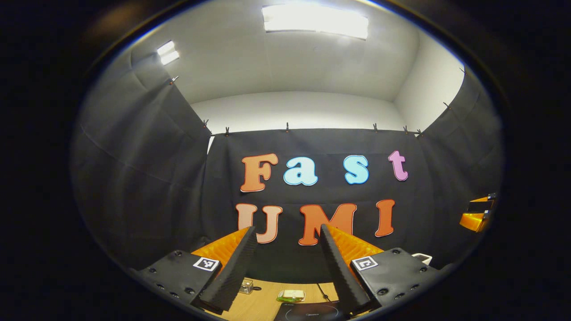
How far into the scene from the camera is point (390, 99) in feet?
7.207

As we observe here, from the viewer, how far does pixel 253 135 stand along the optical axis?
123.1 centimetres

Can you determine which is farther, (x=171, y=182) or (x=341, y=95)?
(x=341, y=95)

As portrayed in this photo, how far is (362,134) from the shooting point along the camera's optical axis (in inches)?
42.01

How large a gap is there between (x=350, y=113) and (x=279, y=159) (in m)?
1.928

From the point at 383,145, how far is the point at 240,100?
2.828 meters

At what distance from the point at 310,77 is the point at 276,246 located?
2.838 metres

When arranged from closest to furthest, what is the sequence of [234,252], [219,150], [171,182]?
[234,252] < [171,182] < [219,150]

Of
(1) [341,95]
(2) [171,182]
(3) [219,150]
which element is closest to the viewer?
(2) [171,182]

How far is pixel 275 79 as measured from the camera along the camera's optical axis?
91.25 inches

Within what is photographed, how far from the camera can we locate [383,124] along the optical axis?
197.0 centimetres

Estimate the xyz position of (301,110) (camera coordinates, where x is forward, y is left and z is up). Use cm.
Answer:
(235.3, -28.4, 102.3)

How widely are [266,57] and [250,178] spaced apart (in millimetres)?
2258

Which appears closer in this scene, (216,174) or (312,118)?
(216,174)

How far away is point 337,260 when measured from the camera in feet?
0.241

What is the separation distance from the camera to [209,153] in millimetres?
1133

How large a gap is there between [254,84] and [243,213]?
274.8cm

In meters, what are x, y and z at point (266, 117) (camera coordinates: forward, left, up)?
(2.401, 0.328, 0.894)

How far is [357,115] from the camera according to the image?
2135 mm

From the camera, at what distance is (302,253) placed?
27.52 inches

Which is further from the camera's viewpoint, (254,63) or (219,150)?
(254,63)

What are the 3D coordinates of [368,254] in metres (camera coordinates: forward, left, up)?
(0.071, -0.064, -0.082)

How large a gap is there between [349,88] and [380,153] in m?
2.152
